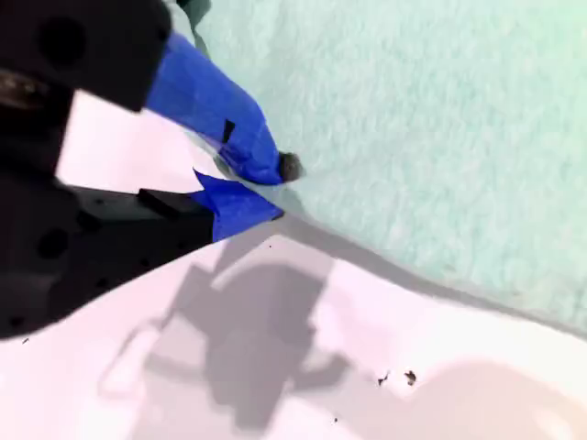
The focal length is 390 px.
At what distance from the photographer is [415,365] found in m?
0.106

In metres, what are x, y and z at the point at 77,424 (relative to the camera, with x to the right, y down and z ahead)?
(-0.090, 0.089, 0.154)

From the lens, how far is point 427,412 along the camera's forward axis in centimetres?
10.2

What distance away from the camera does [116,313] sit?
161 millimetres

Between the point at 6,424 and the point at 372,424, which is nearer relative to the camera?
the point at 372,424

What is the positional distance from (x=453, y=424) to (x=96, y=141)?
201mm

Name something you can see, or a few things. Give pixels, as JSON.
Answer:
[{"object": "tshirt", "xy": [440, 137]}]

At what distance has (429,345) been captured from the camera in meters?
0.106

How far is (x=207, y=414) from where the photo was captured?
13.0 cm

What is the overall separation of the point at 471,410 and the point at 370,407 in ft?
0.085

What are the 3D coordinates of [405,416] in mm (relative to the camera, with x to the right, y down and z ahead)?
(24, 58, 104)

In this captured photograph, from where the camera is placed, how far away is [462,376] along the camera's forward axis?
101 mm

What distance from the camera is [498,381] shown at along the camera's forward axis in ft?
0.319

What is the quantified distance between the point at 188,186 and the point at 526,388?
0.134 metres

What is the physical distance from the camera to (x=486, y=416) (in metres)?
0.096

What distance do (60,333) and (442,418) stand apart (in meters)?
0.156
